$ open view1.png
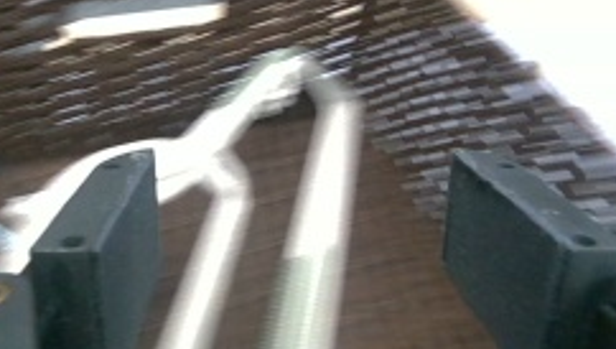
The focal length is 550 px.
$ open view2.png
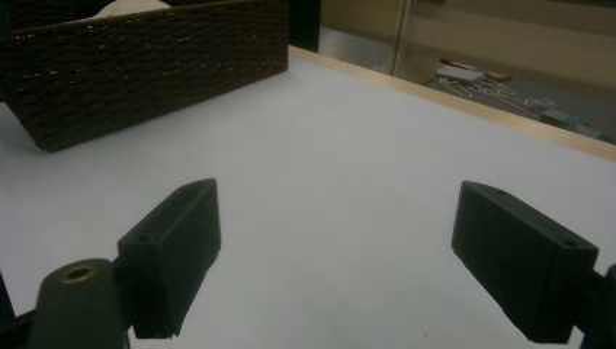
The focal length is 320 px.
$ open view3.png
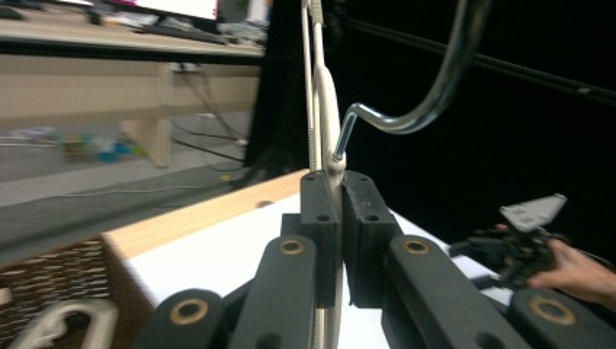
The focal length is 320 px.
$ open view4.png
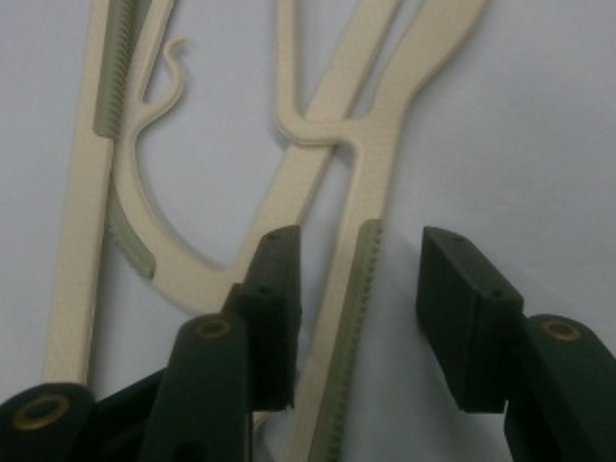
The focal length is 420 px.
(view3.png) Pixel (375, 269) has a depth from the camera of 0.081m.
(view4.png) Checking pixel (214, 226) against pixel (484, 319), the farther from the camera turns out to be pixel (214, 226).
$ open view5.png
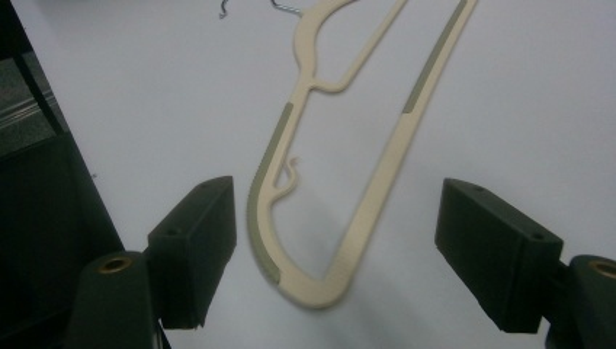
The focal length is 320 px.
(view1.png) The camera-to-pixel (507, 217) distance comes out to 0.086m.
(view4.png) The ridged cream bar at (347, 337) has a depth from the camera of 0.105m.
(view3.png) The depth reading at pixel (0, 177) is 1.503m.
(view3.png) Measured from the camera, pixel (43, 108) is 1.351m away.
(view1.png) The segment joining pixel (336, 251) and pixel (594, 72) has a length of 0.170m.
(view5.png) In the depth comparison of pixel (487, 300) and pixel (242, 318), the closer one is pixel (487, 300).
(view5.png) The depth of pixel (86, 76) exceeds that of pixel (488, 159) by 0.054m.
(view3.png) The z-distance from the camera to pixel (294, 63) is 1.504m.
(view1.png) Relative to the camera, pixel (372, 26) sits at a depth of 0.347m.
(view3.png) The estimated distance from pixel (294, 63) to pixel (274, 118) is 0.304m.
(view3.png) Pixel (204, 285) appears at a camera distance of 0.478m.
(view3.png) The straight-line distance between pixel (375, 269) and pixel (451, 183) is 1.071m.
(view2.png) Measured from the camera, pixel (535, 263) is 0.069m away.
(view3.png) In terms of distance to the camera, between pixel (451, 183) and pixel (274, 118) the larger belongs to pixel (274, 118).
